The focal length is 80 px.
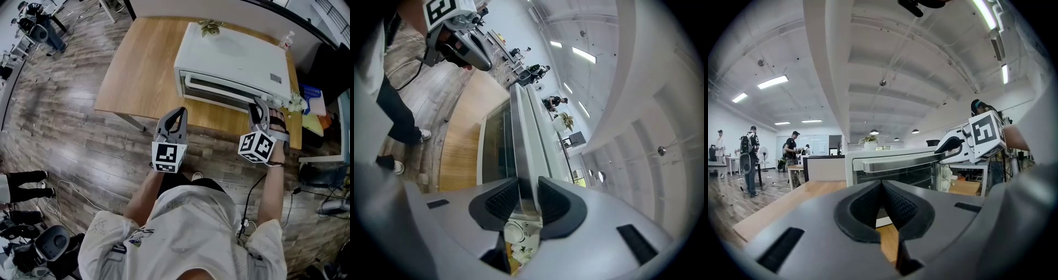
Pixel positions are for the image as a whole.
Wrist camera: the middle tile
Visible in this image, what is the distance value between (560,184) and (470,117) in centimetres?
38.0

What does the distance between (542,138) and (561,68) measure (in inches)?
261.59

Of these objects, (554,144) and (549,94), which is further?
(549,94)

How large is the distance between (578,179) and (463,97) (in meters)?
6.15

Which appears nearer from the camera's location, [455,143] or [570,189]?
[570,189]

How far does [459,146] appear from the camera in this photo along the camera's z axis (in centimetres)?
22.3

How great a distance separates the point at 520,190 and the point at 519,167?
30 millimetres

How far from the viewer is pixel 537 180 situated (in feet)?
0.33

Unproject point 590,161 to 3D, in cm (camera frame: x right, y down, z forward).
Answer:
(398.5, 149.4, 452.8)

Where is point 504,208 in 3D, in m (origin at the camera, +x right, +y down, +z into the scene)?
(-0.025, 0.071, 0.067)

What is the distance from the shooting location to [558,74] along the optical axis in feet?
15.79

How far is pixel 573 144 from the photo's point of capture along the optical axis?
4.37 meters

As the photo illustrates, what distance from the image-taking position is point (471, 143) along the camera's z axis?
0.882ft

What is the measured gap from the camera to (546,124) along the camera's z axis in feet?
0.53

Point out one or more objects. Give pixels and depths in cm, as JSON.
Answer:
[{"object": "handle", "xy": [517, 131], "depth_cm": 12.5}]

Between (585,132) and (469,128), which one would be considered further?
(585,132)

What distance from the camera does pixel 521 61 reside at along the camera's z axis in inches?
155.47

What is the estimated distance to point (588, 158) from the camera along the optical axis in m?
4.67
